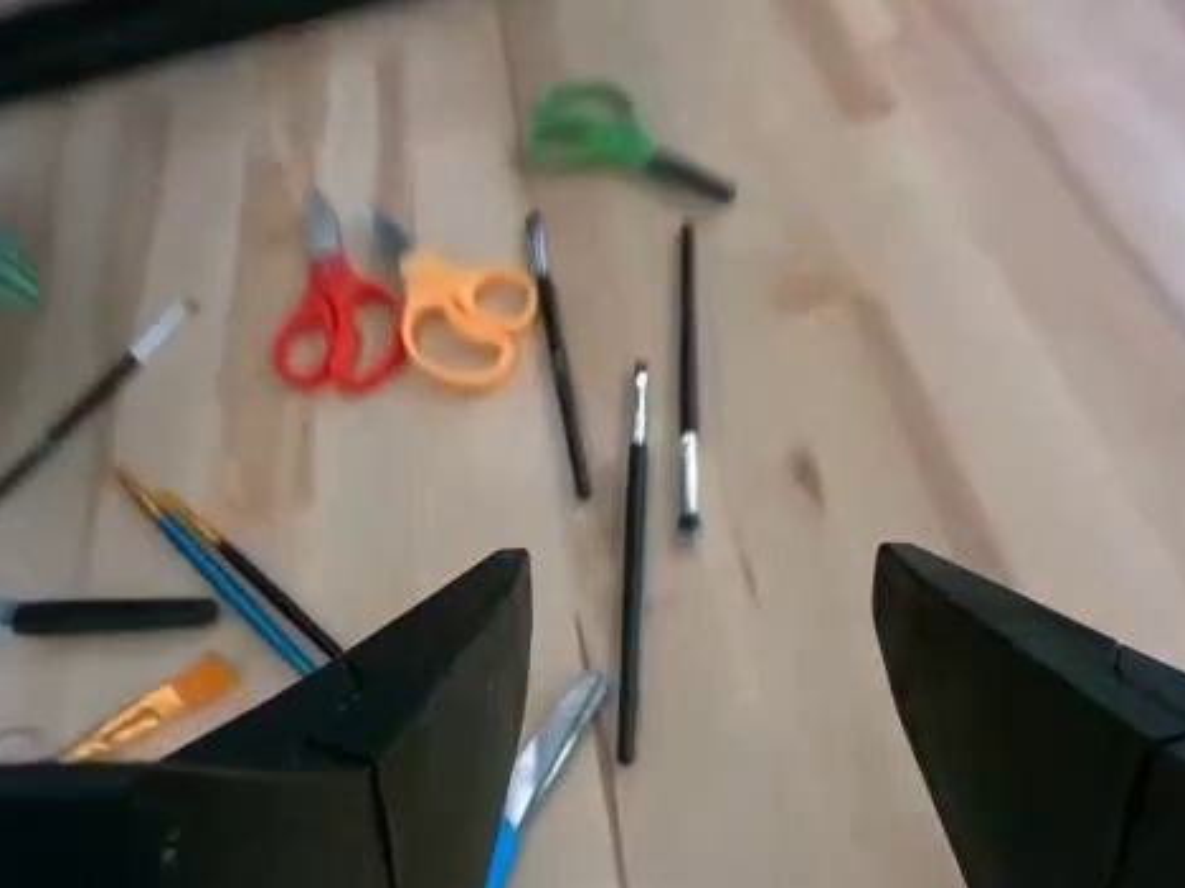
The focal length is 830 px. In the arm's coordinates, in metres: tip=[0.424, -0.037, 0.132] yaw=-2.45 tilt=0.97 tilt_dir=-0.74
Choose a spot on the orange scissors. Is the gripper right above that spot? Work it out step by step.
Orange scissors: pixel (463, 323)
Where the gripper would land: (788, 818)
Error right in the image ≈ -0.111 m
Error up in the image ≈ 0.186 m
Image right, in the arm's axes = (cos(yaw), sin(yaw)) = (cos(-2.45), sin(-2.45)) = (-0.770, -0.638)
Image up, in the arm's axes = (-sin(yaw), cos(yaw)) = (0.638, -0.770)
Move = error right × image right + error up × image up = -0.111 × (-0.770, -0.638) + 0.186 × (0.638, -0.770) = (0.204, -0.072) m
New position = tip + move = (0.424, -0.037) + (0.204, -0.072) = (0.628, -0.109) m
Length of the move = √(0.204² + (-0.072)²) = 0.216 m
Lined up (within 0.02 m)? 0.216 ≥ 0.02, so no
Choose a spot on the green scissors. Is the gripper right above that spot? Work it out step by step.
Green scissors: pixel (602, 133)
Where the gripper would land: (788, 818)
Error right in the image ≈ -0.056 m
Error up in the image ≈ 0.290 m
Image right, in the arm's axes = (cos(yaw), sin(yaw)) = (cos(-2.45), sin(-2.45)) = (-0.770, -0.638)
Image up, in the arm's axes = (-sin(yaw), cos(yaw)) = (0.638, -0.770)
Move = error right × image right + error up × image up = -0.056 × (-0.770, -0.638) + 0.290 × (0.638, -0.770) = (0.228, -0.188) m
New position = tip + move = (0.424, -0.037) + (0.228, -0.188) = (0.652, -0.225) m
Length of the move = √(0.228² + (-0.188)²) = 0.296 m
Lined up (within 0.02 m)? 0.296 ≥ 0.02, so no
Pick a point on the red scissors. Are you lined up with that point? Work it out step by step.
Red scissors: pixel (336, 315)
Where the gripper would land: (788, 818)
Error right in the image ≈ -0.166 m
Error up in the image ≈ 0.193 m
Image right, in the arm's axes = (cos(yaw), sin(yaw)) = (cos(-2.45), sin(-2.45)) = (-0.770, -0.638)
Image up, in the arm's axes = (-sin(yaw), cos(yaw)) = (0.638, -0.770)
Move = error right × image right + error up × image up = -0.166 × (-0.770, -0.638) + 0.193 × (0.638, -0.770) = (0.251, -0.043) m
New position = tip + move = (0.424, -0.037) + (0.251, -0.043) = (0.675, -0.080) m
Length of the move = √(0.251² + (-0.043)²) = 0.255 m
Lined up (within 0.02 m)? 0.255 ≥ 0.02, so no
